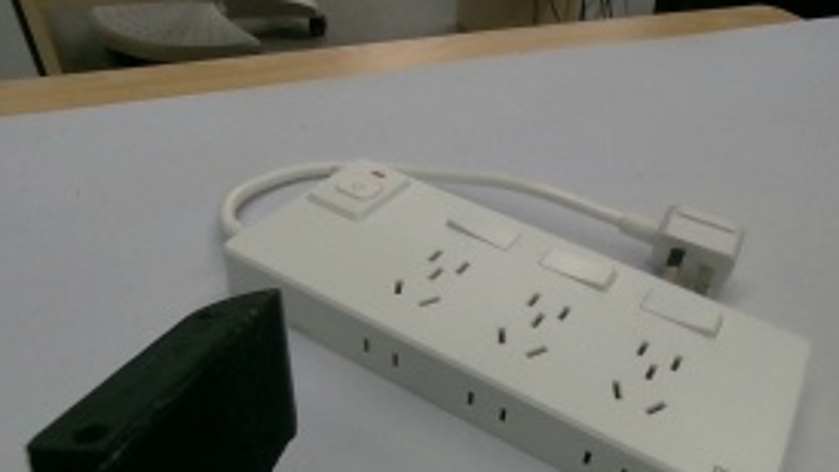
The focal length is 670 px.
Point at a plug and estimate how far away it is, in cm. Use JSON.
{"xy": [696, 237], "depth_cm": 28.2}
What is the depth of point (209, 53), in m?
1.623
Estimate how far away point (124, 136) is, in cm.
34.8
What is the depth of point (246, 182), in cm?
31.6
